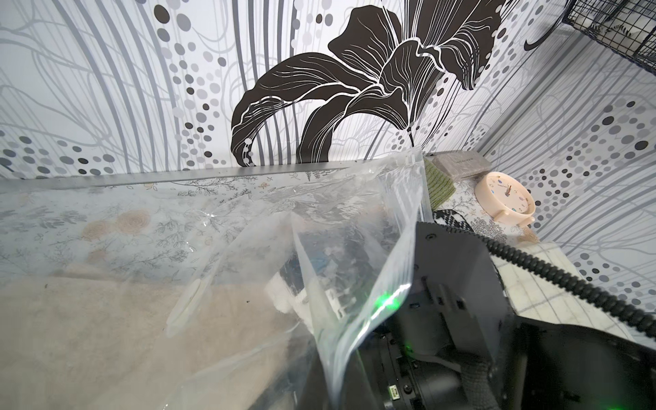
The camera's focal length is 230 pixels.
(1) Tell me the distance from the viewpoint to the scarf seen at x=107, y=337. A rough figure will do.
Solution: That's 25 cm.
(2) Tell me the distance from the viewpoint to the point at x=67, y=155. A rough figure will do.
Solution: That's 34 cm.
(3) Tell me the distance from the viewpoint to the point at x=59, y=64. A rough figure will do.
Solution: That's 26 cm.
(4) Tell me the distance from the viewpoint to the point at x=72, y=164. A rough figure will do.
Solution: That's 35 cm.
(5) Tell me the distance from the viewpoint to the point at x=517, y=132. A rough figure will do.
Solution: That's 61 cm.
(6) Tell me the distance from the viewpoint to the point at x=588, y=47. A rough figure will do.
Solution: That's 47 cm.
